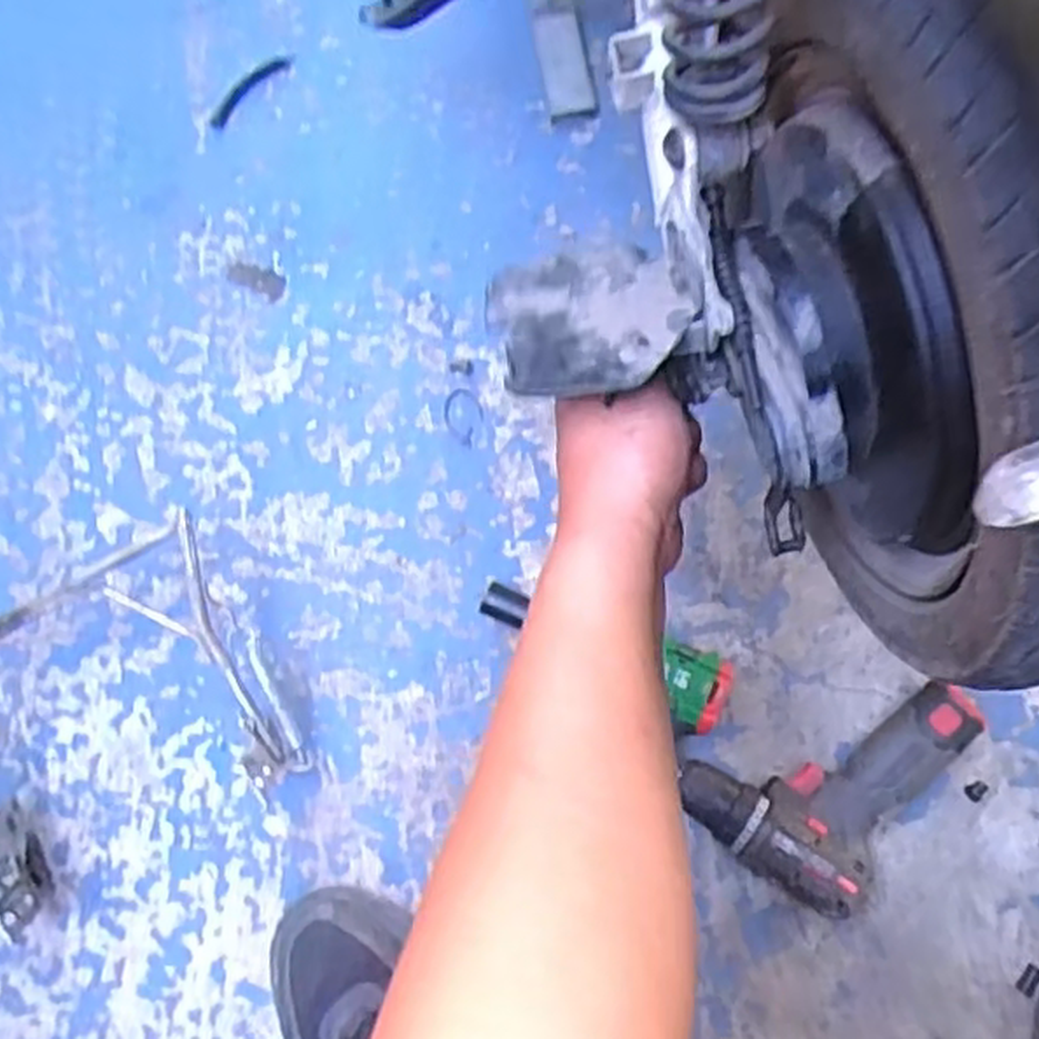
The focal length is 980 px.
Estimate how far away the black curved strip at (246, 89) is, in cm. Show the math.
Endpoints: (208, 128), (287, 56)
Actual size ≈ 9.0 cm
Size in pixels = √((287 - 208)² + (128 - 56)²) = 107 px
Distance = focal length × actual size / size in pixels = 980 × 9.0 / 107 = 82.4 cm
